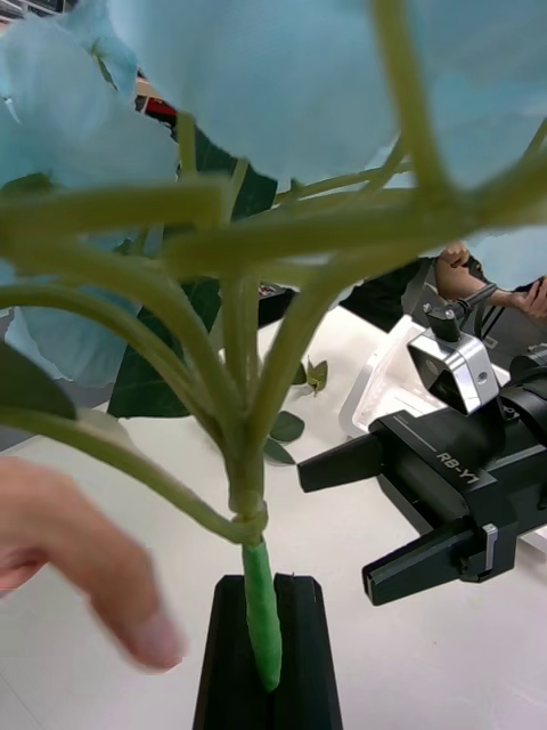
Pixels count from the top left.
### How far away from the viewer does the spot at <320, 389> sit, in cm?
Maybe 74.1 centimetres.

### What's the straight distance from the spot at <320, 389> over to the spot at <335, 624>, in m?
About 0.381 metres, straight-line.

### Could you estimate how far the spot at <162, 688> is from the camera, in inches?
Depth: 13.3 inches.

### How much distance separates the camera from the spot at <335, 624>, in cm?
Looks like 42.2 centimetres.

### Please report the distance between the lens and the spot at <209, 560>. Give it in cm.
The depth is 43.5 centimetres.

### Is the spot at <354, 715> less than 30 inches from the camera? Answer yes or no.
Yes

